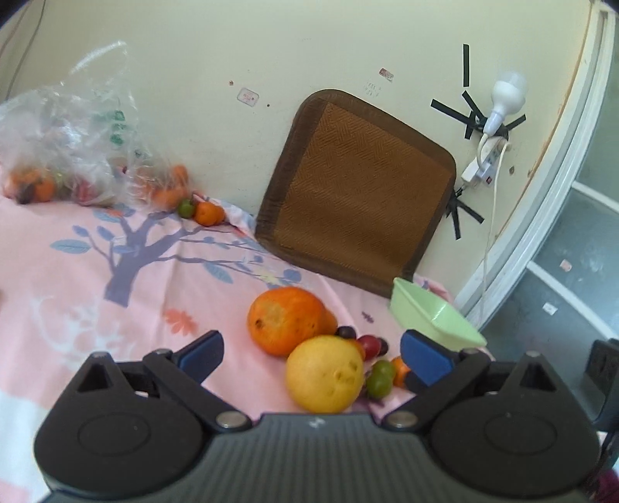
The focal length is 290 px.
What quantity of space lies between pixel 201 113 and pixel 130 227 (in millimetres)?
240

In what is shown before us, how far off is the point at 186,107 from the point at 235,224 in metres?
0.225

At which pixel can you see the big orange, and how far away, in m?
[286, 319], 0.228 m

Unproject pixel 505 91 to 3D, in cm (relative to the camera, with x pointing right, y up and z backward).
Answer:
(37.8, 35.1, -40.3)

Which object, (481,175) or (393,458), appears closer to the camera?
(393,458)

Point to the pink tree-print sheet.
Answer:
[116, 279]

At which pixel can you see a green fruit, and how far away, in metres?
(186, 207), 0.399 metres

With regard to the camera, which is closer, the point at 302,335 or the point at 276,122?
the point at 302,335

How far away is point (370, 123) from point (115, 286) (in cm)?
47.4

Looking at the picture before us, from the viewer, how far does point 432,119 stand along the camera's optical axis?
0.507m

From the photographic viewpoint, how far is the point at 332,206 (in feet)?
1.765

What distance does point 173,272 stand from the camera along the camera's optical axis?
0.268 meters

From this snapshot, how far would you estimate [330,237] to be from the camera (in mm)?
562

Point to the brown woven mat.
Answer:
[359,192]

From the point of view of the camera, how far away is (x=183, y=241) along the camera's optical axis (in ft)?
1.091

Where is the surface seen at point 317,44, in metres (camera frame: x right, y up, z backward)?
(0.001, 0.381, -0.388)

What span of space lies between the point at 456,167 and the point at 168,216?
1.927 feet

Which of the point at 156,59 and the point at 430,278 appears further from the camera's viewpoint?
the point at 430,278

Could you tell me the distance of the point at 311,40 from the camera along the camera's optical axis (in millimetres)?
382

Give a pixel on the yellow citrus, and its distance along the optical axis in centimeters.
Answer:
[325, 373], 19.5 centimeters

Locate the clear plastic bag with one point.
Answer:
(69, 146)

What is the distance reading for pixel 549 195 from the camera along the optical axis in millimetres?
608

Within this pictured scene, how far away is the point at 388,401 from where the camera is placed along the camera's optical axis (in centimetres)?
26.5
